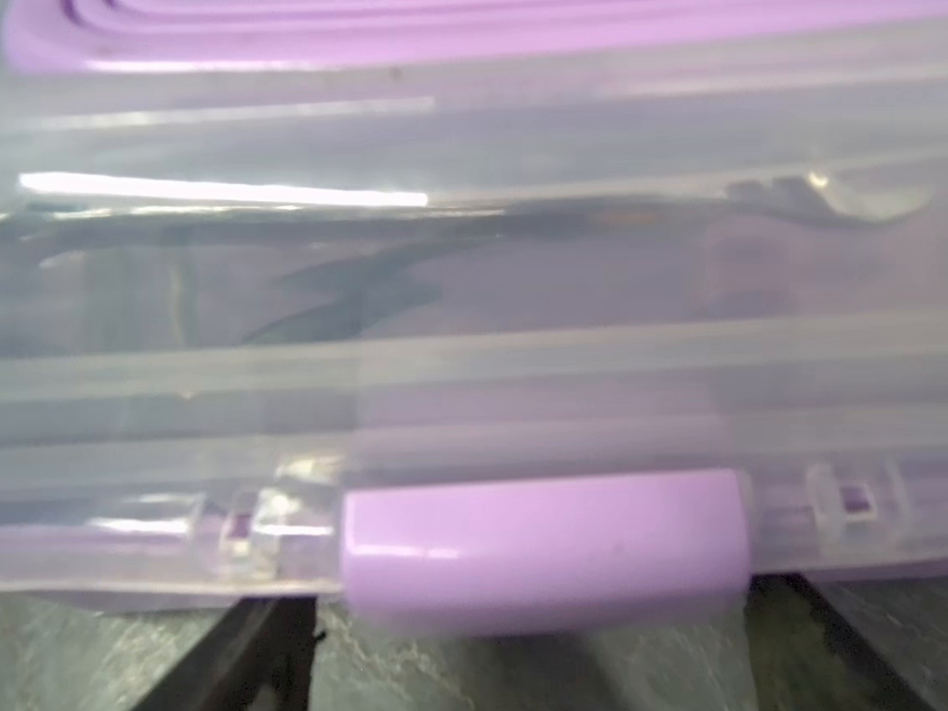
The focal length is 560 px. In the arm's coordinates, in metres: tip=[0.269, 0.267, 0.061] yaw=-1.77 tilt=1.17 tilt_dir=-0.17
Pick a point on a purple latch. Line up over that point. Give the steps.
Purple latch: at (552, 552)
Where the gripper would land: (526, 593)
Gap right in the image ≈ 0.005 m
Gap up in the image ≈ -0.003 m
Image right, in the arm's axes = (cos(yaw), sin(yaw)) = (cos(-1.77), sin(-1.77)) = (-0.198, -0.980)
Image up, in the arm's axes = (-sin(yaw), cos(yaw)) = (0.980, -0.198)
Move = gap right · image right + gap up · image up = 0.005 · (-0.198, -0.980) + (-0.003) · (0.980, -0.198) = (-0.004, -0.004) m
Goal = tip + move = (0.269, 0.267) + (-0.004, -0.004) = (0.265, 0.263) m
Length of the move = √((-0.004)² + (-0.004)²) = 0.006 m
Lined up already (within 0.02 m)? 0.006 < 0.02, so yes
